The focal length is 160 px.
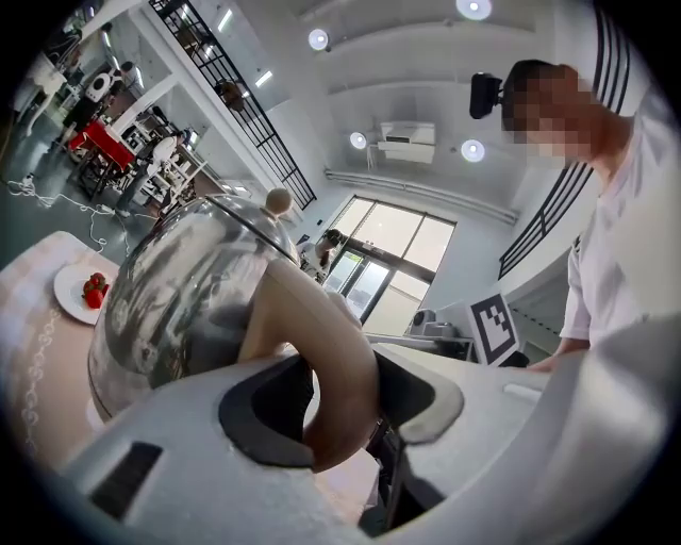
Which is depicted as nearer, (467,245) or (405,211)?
(467,245)

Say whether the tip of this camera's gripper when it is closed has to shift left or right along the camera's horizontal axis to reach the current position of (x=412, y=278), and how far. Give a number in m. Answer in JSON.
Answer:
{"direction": "right", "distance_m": 1.764}

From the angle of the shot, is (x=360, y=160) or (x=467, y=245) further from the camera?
(x=360, y=160)

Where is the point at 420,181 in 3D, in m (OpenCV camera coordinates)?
(2.434, -2.703, 4.270)

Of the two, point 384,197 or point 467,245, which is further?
point 384,197

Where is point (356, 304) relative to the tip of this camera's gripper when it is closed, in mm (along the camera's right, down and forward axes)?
(396, 853, 3940)

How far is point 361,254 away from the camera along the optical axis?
4568mm

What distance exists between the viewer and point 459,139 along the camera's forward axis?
114.38 inches

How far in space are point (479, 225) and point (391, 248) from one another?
8.319ft

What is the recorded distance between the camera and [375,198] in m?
5.03

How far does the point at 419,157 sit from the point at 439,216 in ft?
5.79

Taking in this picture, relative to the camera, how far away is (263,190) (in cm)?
432.8

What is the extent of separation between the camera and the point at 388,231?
457.9 cm

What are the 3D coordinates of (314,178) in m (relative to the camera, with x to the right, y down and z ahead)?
(-0.972, -3.327, 5.347)

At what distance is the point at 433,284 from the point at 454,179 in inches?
132.73

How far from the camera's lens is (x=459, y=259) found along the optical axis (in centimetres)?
336.6

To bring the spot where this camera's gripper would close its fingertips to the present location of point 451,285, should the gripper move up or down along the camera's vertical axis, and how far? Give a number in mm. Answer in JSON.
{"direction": "down", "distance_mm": 314}

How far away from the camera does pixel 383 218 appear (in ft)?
15.83

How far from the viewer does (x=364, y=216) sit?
505.2 cm

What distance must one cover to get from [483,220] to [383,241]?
288.7cm

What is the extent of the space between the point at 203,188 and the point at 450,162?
933.3 cm

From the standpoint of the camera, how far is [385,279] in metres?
4.04

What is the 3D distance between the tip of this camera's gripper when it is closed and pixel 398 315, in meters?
3.86

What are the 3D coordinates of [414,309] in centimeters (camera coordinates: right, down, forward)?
(170.7, 92.5, 350.6)

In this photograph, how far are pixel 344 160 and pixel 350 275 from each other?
4.73 metres
